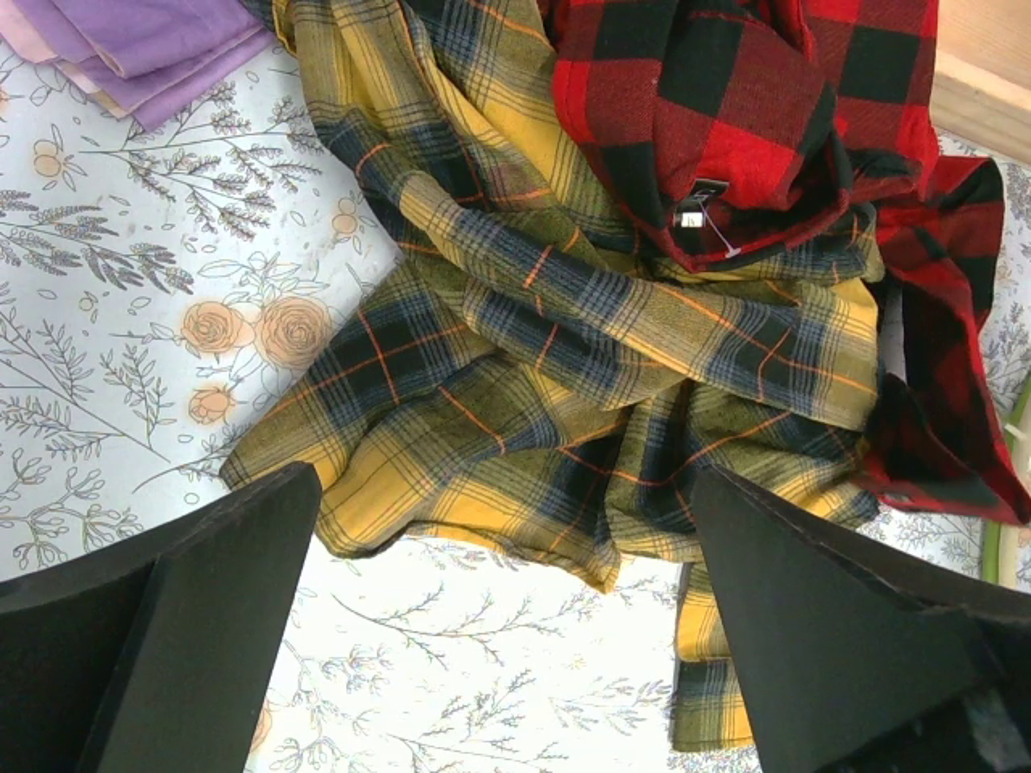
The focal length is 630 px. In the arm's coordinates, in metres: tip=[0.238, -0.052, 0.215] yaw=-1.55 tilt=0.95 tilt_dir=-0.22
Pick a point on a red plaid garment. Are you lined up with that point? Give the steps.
Red plaid garment: pixel (793, 103)
Spot straight below the gripper: (398, 443)
Error right in the picture ≈ 0.150 m
Error up in the picture ≈ 0.147 m
Picture right, in the arm's axes = (cos(yaw), sin(yaw)) = (cos(-1.55), sin(-1.55)) = (0.021, -1.000)
Picture up, in the arm's axes = (-sin(yaw), cos(yaw)) = (1.000, 0.021)
Move = error right × picture right + error up × picture up = 0.150 × (0.021, -1.000) + 0.147 × (1.000, 0.021) = (0.150, -0.147) m
Target = tip + move = (0.238, -0.052) + (0.150, -0.147) = (0.388, -0.199) m
Distance to move = √(0.150² + (-0.147)²) = 0.210 m
Lined up (within 0.02 m)? 0.210 ≥ 0.02, so no
